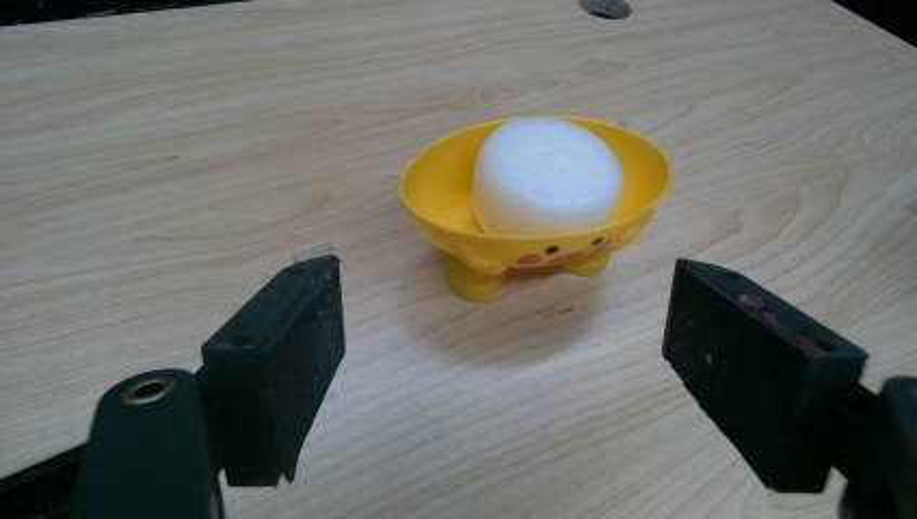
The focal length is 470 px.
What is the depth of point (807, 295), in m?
0.25
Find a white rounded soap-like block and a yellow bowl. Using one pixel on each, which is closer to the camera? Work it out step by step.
White rounded soap-like block: at (548, 178), depth: about 19.5 cm
Yellow bowl: at (437, 178), depth: about 22.0 cm
Compare the depths: 19.5 < 22.0
Closer to the camera: white rounded soap-like block
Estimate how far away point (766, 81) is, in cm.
38.2
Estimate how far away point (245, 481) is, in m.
0.07
